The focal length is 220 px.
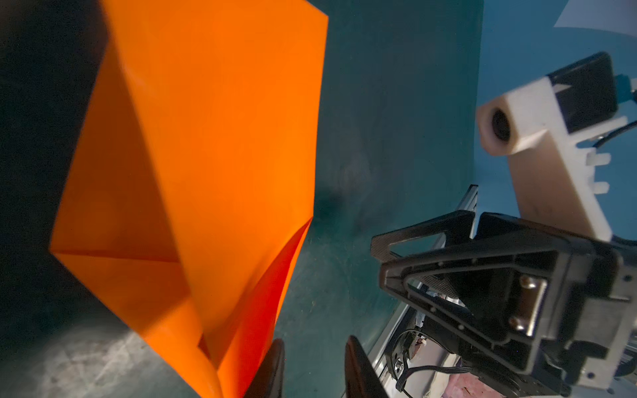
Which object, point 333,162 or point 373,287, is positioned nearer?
point 333,162

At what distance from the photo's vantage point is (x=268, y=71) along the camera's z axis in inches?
3.42

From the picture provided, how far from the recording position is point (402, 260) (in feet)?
0.425

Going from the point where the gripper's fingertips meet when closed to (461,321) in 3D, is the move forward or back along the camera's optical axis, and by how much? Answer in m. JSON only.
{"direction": "forward", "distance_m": 0.029}

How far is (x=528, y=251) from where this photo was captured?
10.5cm

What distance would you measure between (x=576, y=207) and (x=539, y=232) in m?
0.025

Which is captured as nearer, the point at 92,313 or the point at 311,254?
the point at 92,313

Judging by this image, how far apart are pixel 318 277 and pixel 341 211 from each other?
0.167 ft

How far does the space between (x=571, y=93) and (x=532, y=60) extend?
30.3 centimetres

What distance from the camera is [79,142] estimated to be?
72 mm

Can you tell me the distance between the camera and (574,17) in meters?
0.274

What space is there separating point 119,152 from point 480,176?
543 millimetres

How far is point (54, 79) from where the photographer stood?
2.65 inches

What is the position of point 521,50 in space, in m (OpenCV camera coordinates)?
(0.288, -0.212, 0.311)

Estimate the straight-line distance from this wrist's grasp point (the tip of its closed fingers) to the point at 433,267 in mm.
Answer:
78

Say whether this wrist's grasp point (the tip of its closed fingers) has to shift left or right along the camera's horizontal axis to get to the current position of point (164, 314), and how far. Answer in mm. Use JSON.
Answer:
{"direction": "left", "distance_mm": 62}

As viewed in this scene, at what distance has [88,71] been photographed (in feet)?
0.233

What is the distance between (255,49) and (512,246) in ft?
0.459

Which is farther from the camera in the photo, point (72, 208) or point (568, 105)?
point (568, 105)

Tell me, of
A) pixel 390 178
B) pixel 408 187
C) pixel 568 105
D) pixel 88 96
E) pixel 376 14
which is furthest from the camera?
pixel 408 187

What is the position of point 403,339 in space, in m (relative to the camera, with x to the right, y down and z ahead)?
(0.124, 0.165, 0.309)

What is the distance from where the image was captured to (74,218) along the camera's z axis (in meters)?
0.074

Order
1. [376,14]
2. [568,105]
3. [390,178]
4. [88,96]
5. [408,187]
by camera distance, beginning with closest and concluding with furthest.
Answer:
[88,96] → [568,105] → [376,14] → [390,178] → [408,187]

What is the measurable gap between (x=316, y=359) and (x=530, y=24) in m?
0.463

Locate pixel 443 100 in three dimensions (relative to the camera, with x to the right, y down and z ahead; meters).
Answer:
(0.158, -0.129, 0.274)

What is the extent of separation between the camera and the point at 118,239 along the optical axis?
0.270 feet

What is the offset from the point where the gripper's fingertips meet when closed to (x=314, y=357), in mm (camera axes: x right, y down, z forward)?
(0, 62, 93)
